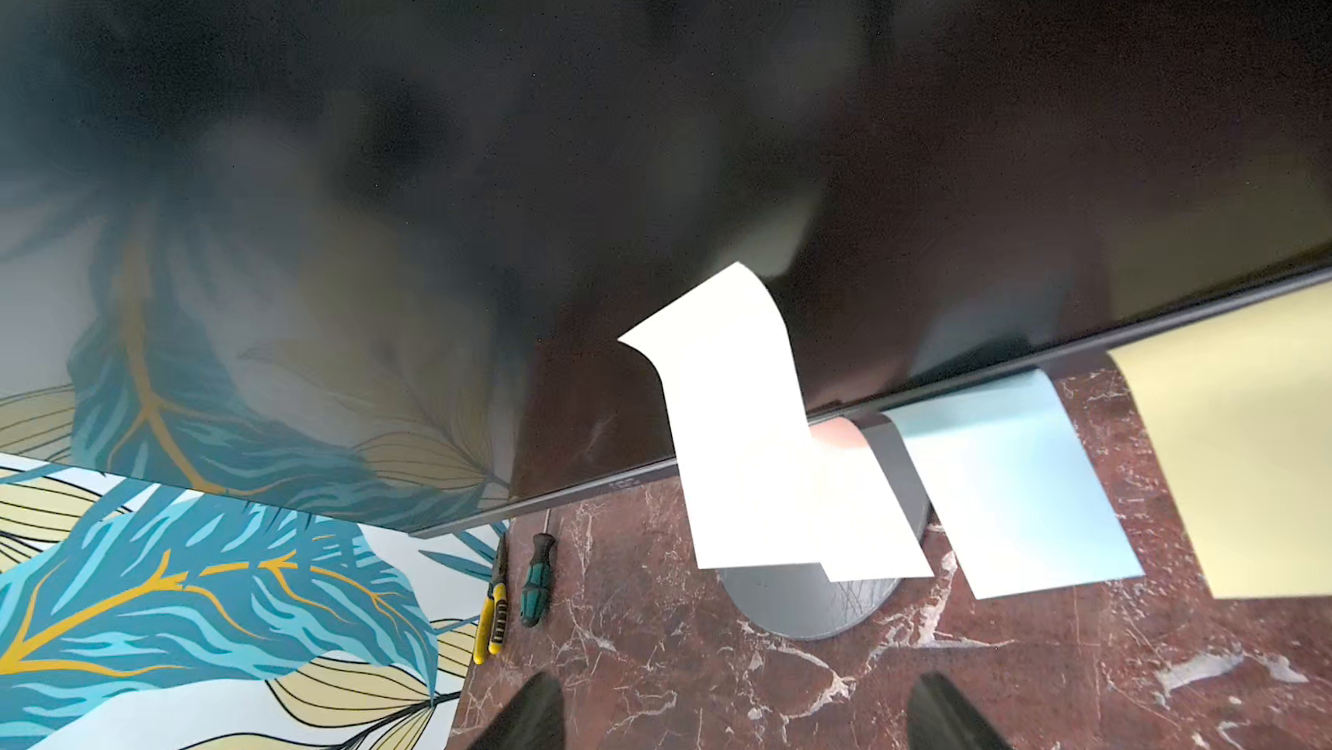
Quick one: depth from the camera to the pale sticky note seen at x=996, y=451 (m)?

It's roughly 0.172 metres from the lens.

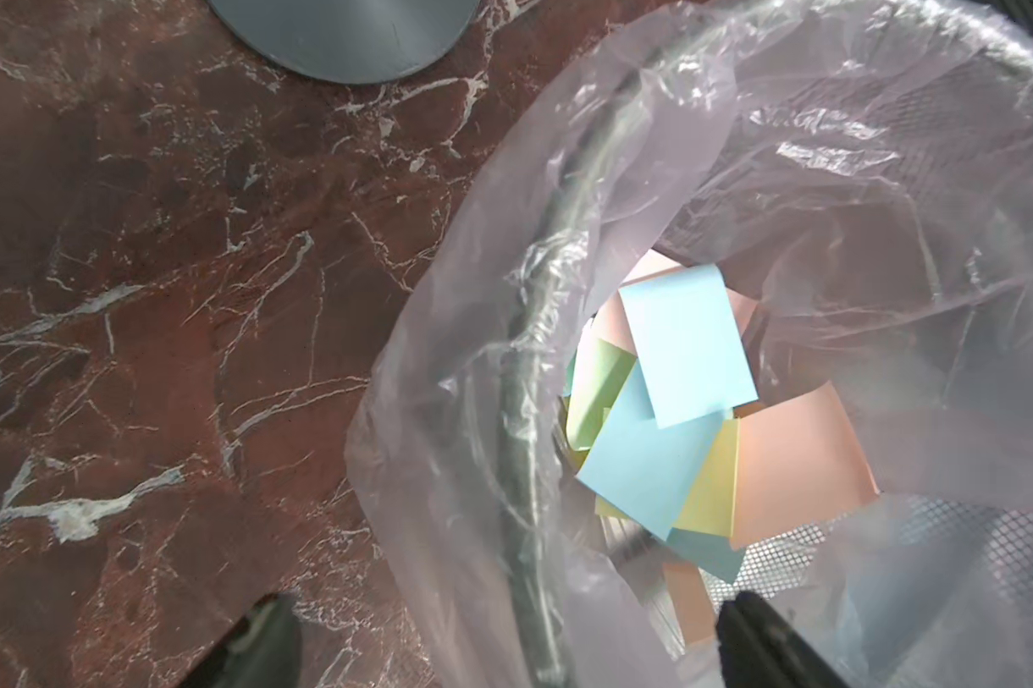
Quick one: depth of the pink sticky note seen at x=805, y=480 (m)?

It's roughly 0.270 metres from the lens.

